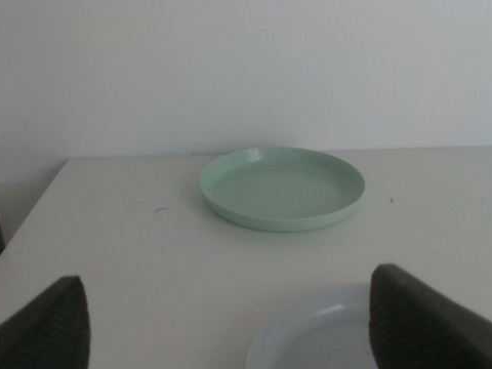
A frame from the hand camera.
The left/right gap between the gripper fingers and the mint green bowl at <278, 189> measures 6.8 centimeters right.
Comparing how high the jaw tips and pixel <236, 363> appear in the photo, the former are higher.
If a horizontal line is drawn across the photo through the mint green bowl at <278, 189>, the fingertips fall below it.
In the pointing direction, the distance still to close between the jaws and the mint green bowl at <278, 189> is 40.8 centimeters.
